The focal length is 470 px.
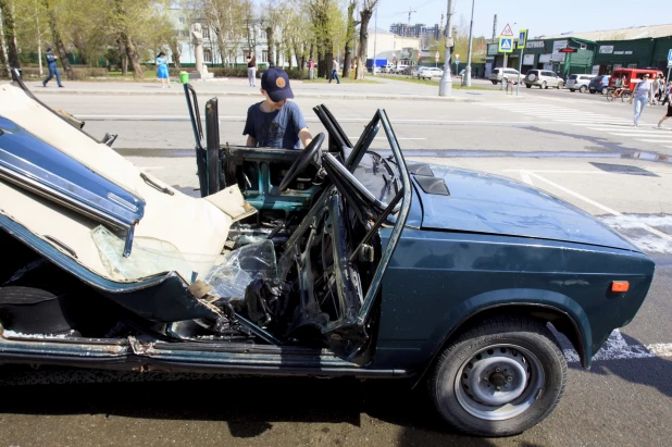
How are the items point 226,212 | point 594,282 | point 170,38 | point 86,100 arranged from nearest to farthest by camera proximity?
point 594,282
point 226,212
point 86,100
point 170,38

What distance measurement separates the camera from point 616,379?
122 inches

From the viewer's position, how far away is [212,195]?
12.6 feet

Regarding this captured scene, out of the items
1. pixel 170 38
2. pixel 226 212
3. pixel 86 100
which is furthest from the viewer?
pixel 170 38

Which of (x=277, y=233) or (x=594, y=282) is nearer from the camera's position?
(x=594, y=282)

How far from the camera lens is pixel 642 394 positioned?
2939 millimetres

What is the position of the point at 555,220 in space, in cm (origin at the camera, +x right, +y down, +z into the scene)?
(121, -2, 259)

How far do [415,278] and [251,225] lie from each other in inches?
83.6

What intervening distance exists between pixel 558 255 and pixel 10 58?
114 ft

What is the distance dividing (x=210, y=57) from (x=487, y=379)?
3210 inches

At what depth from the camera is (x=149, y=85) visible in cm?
2616

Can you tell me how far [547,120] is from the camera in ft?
58.0

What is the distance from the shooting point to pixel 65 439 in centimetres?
239

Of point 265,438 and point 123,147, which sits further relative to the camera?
point 123,147

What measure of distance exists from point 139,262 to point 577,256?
2359mm

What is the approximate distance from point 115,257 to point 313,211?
120cm

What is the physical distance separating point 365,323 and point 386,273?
0.26 meters

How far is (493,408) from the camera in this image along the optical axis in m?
2.54

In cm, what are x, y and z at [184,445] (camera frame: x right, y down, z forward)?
(-77, 112, 238)

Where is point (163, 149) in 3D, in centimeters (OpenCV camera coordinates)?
(-347, -149, 949)

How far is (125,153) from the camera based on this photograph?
29.4ft

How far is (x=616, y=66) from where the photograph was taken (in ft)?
167
